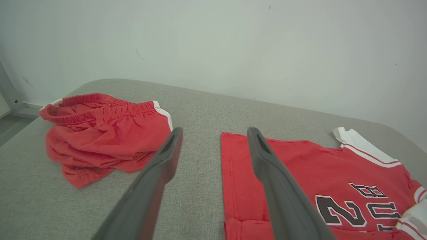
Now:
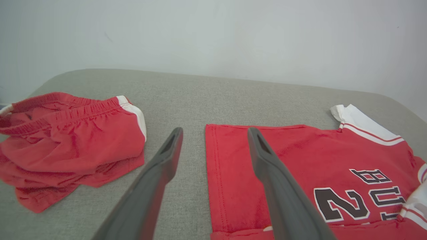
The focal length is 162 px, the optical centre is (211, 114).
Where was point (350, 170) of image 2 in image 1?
[349, 183]
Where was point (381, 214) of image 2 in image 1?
[378, 225]
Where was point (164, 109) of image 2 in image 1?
[185, 116]
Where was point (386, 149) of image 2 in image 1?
[384, 170]
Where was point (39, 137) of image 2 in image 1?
[84, 126]
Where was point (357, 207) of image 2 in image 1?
[355, 216]
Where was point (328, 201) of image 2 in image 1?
[328, 208]
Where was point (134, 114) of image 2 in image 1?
[166, 116]
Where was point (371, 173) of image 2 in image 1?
[369, 188]
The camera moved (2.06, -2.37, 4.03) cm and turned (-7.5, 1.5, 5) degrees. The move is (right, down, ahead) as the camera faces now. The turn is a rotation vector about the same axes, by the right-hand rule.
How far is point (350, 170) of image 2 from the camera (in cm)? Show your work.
Same point in image 1: (349, 183)
Lens distortion: too large to triangulate
Depth ≈ 23.7 cm
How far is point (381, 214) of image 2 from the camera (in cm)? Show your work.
Same point in image 1: (378, 225)
Lens distortion: too large to triangulate
Depth ≈ 20.1 cm
